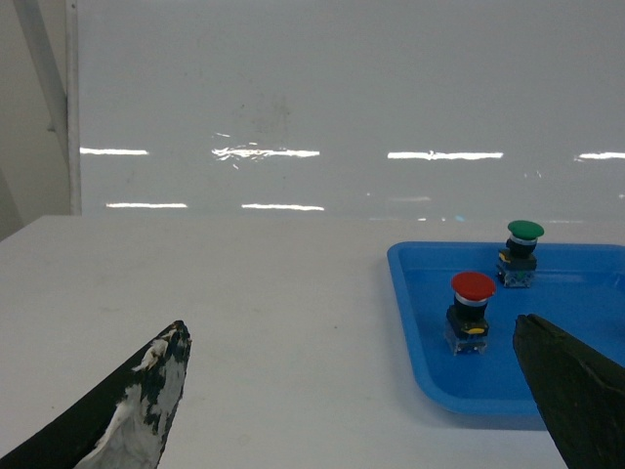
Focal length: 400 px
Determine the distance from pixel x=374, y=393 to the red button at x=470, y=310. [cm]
11.3

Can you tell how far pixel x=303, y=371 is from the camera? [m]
0.371

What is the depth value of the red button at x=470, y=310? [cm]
34.9

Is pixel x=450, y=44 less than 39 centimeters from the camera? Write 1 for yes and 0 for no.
0

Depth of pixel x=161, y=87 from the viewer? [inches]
25.4

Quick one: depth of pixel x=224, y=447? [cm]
30.6

